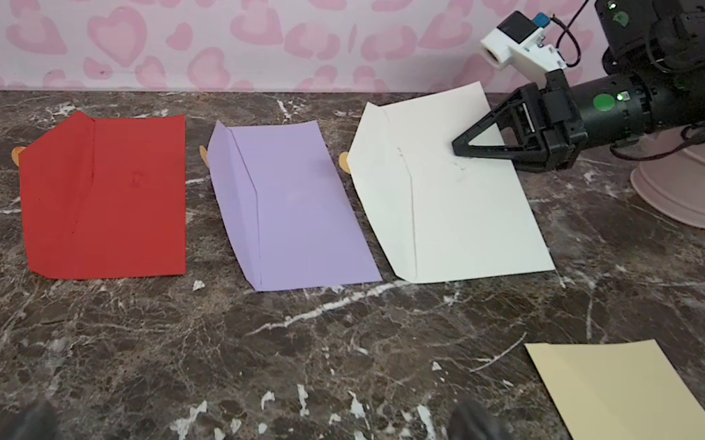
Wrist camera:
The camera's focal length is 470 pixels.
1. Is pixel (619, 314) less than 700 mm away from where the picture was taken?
Yes
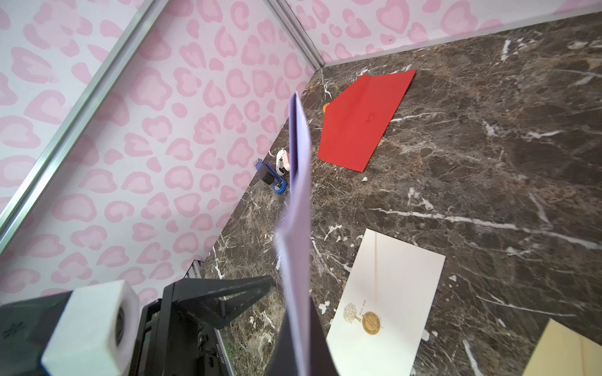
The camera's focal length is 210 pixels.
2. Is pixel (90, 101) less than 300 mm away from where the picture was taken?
No
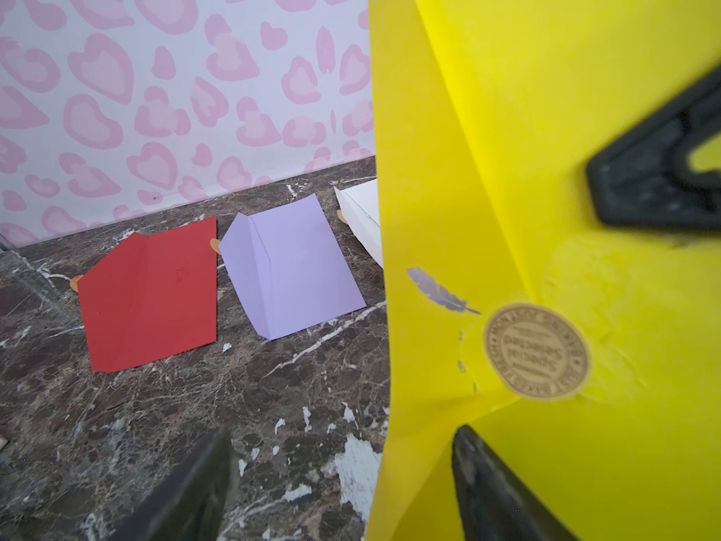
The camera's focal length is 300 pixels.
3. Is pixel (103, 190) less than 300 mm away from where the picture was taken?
No
